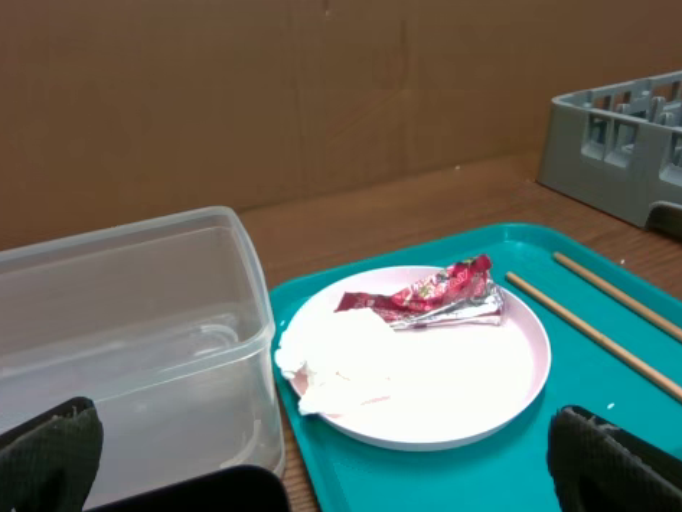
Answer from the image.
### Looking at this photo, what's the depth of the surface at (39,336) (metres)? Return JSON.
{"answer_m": 0.367}

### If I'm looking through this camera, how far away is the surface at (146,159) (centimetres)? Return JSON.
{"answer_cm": 55.2}

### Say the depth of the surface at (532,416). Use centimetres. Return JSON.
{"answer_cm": 29.7}

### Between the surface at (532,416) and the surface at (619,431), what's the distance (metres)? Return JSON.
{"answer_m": 0.240}

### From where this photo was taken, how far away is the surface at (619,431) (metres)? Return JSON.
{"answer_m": 0.080}

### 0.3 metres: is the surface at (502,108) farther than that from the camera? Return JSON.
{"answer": true}

